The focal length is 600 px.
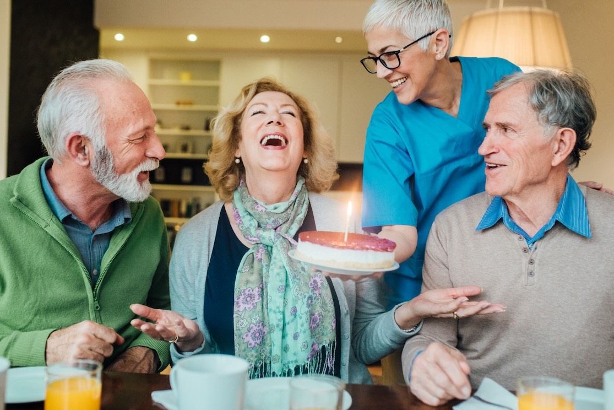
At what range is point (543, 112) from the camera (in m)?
1.60

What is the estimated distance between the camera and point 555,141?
1.62 metres

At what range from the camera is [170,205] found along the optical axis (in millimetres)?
7627

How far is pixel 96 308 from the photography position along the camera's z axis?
165 centimetres

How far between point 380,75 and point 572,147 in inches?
24.9

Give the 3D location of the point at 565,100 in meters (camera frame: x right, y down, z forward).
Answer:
(0.69, -0.28, 1.60)

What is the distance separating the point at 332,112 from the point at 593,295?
5855 mm

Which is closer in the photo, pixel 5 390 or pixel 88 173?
pixel 5 390

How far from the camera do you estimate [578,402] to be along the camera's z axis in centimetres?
112

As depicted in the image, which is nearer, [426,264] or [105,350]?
[105,350]

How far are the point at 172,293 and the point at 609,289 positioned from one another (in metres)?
1.22

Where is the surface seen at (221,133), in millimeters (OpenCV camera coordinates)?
(-292, -246, 2034)

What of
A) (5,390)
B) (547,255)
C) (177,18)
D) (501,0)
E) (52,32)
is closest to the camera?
(5,390)

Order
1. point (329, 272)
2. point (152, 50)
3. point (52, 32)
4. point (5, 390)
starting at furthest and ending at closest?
1. point (152, 50)
2. point (52, 32)
3. point (329, 272)
4. point (5, 390)

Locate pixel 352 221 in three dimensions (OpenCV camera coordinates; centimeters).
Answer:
(15, 5, 194)

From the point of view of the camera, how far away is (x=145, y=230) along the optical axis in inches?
72.1

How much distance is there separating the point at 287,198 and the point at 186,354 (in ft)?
2.14

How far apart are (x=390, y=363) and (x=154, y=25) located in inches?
203

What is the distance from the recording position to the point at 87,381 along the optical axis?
0.94 metres

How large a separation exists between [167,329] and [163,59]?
6679mm

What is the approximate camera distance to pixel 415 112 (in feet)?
6.67

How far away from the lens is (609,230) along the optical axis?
1565mm

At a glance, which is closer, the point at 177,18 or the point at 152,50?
the point at 177,18
